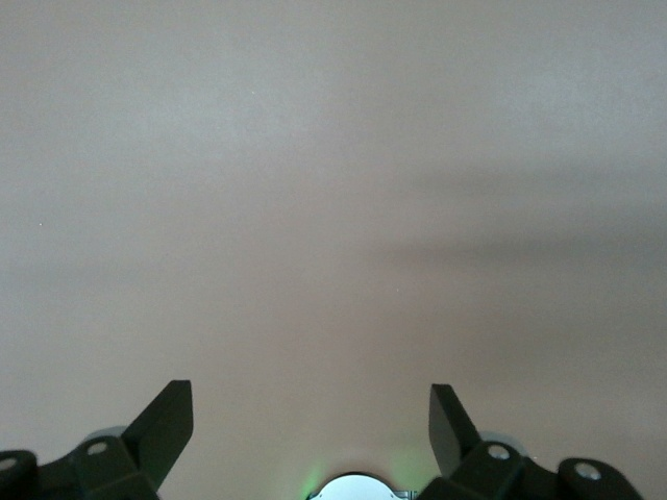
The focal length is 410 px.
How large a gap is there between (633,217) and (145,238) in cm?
71.0

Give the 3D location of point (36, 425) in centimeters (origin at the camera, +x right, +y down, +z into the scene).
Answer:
(-52.6, 30.0, 70.3)

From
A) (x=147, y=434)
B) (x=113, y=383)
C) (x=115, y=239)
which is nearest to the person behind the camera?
(x=147, y=434)

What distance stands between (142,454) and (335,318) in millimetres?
517

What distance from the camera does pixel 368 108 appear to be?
0.55 metres

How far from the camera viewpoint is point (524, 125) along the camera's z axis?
1.782 ft

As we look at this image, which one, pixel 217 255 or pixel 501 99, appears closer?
pixel 501 99

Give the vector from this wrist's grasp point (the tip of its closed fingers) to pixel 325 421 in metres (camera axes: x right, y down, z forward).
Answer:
(-0.008, 0.217, 0.509)

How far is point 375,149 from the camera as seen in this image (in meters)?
0.56

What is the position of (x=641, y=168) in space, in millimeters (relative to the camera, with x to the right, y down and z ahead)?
(418, -119, 549)

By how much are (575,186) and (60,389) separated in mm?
876

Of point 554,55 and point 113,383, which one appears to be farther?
point 113,383

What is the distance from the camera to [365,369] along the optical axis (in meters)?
0.65

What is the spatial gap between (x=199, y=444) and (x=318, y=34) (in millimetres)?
676

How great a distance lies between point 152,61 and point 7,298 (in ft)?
1.46

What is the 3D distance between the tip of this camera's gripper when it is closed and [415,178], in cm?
45.4

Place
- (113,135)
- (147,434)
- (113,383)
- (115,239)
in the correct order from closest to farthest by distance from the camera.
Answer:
(147,434), (113,135), (115,239), (113,383)

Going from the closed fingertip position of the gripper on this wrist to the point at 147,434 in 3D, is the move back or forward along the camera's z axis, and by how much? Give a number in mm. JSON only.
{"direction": "back", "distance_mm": 49}

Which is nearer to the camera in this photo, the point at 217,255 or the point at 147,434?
the point at 147,434

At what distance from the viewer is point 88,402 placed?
27.04 inches

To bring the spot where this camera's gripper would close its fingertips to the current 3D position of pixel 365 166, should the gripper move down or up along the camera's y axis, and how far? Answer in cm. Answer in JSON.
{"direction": "up", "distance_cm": 18.6}

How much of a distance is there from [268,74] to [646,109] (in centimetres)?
50.6

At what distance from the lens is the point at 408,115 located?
1.795 feet

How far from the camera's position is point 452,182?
1.860ft

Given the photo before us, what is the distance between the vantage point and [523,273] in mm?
594

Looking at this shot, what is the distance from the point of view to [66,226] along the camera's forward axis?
0.61m

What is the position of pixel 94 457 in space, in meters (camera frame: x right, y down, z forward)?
(-0.060, 0.051, 0.100)
